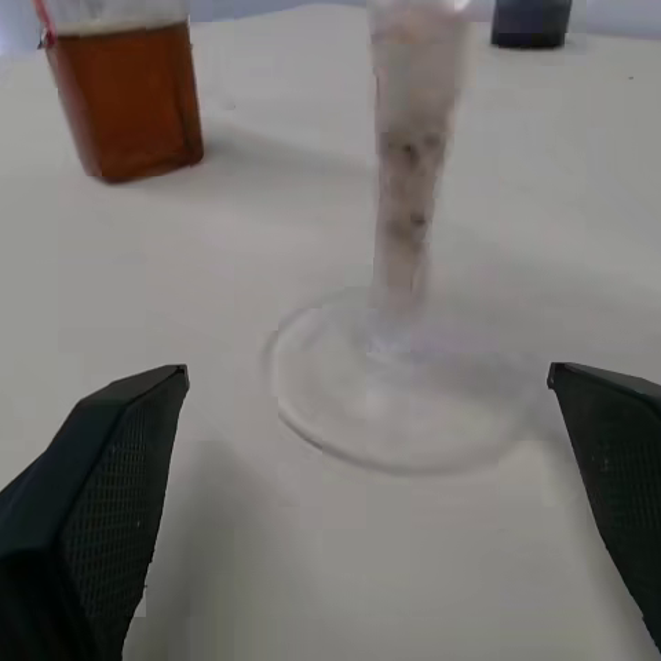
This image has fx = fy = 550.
Question: How far should the jaws open to grab the drink at (x=127, y=86)?
[1] 1.6 in [2] 0.7 in [3] 2.5 in [4] 1.1 in
Answer: 3

